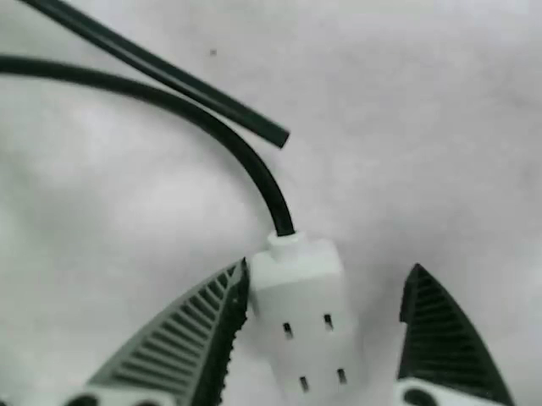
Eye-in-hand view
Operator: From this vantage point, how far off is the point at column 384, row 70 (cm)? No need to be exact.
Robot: ~12 cm
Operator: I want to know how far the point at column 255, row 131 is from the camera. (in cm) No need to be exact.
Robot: ~12 cm
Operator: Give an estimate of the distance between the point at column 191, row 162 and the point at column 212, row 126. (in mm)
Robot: ~19 mm
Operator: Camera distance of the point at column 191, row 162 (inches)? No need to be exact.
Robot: ~5 in
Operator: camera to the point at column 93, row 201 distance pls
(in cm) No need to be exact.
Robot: ~13 cm
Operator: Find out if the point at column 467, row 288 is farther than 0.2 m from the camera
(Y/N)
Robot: N
